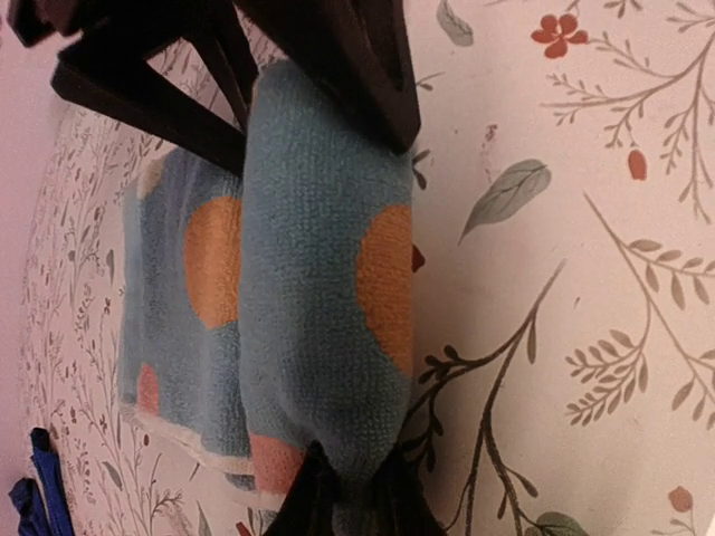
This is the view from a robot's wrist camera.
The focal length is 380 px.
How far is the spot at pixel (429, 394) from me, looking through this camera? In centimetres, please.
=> approximately 10.0 cm
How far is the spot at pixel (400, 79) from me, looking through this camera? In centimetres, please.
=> approximately 8.0 cm
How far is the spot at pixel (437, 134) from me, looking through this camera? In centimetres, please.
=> approximately 11.1 cm
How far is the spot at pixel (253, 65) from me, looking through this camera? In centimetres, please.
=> approximately 12.2 cm
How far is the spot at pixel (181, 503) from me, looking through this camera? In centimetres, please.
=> approximately 15.3 cm
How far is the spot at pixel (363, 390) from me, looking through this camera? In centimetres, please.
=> approximately 7.8 cm
